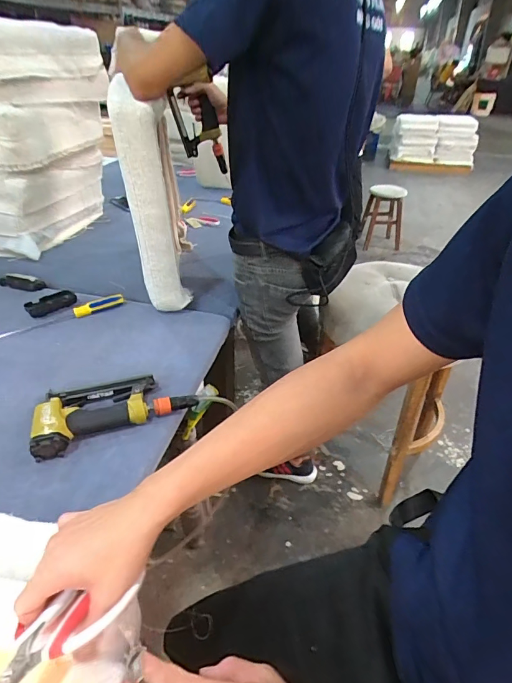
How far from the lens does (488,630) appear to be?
11.59 inches

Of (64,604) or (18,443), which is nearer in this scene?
(64,604)

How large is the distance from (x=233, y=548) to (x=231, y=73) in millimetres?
1294

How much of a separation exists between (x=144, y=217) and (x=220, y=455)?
584mm

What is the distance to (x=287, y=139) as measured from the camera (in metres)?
0.762

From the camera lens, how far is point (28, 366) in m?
0.824

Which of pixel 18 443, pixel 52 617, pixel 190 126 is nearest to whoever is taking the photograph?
pixel 52 617

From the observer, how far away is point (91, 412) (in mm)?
681

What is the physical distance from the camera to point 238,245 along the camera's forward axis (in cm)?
89.7

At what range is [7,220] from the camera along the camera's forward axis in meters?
1.161

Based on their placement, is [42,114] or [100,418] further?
[42,114]

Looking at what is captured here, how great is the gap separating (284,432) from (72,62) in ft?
4.479

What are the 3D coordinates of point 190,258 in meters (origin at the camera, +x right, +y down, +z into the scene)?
(-0.194, -0.247, 1.226)

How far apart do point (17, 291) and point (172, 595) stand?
96.6cm

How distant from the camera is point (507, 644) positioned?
0.277m

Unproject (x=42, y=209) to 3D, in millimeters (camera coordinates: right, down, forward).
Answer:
(-634, -391, 1222)

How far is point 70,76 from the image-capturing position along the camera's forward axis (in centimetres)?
122.0

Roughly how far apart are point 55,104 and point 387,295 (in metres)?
1.091

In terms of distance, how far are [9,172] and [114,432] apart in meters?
0.841

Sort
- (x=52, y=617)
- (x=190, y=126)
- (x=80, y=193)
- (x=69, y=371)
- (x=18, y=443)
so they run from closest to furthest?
(x=52, y=617), (x=18, y=443), (x=69, y=371), (x=190, y=126), (x=80, y=193)

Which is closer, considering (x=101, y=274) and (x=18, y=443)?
(x=18, y=443)

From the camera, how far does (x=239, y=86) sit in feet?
2.183

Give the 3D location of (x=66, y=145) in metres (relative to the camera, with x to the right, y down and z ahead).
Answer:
(-0.561, -0.580, 1.220)
